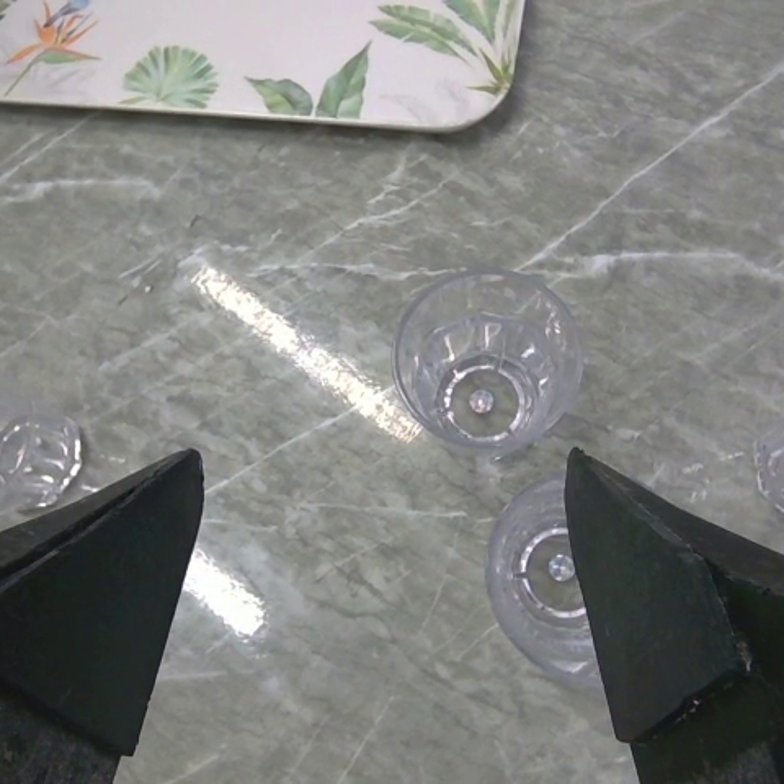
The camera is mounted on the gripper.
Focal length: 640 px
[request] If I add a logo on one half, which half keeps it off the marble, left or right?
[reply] left
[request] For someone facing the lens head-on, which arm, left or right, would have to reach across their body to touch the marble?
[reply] right
